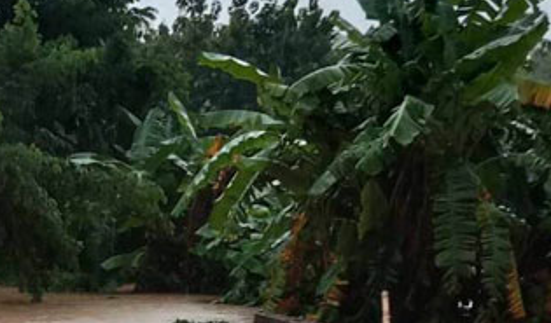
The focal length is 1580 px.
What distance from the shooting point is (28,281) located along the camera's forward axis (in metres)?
22.8

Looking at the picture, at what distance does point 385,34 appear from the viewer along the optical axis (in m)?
16.5

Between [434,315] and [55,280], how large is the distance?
12.8 metres

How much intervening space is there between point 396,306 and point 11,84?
823cm

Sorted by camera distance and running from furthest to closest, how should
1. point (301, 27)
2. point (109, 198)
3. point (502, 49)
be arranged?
point (301, 27)
point (109, 198)
point (502, 49)

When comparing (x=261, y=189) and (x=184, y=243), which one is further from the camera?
(x=184, y=243)

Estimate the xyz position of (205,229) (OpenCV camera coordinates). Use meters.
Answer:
(-1.07, 1.04, 24.24)

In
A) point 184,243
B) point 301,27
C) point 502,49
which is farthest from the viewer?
point 301,27

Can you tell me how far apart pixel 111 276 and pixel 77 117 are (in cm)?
424

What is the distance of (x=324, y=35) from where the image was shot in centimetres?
4828

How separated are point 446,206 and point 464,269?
2.09ft

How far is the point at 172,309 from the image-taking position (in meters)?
22.9

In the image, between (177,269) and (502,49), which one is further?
(177,269)

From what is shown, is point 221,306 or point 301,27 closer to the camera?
point 221,306

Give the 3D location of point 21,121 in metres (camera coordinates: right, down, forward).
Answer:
(-4.07, -0.65, 25.32)

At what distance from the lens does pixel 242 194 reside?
17.0m

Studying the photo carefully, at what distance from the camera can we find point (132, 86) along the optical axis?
32.5m

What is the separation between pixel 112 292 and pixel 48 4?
7532 mm

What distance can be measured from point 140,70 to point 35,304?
9.33 metres

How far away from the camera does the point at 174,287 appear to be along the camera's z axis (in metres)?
28.6

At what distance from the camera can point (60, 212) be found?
23.0 metres

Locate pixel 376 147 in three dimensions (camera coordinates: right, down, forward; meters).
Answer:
(0.97, -0.13, 15.23)

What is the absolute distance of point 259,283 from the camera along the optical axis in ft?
78.8
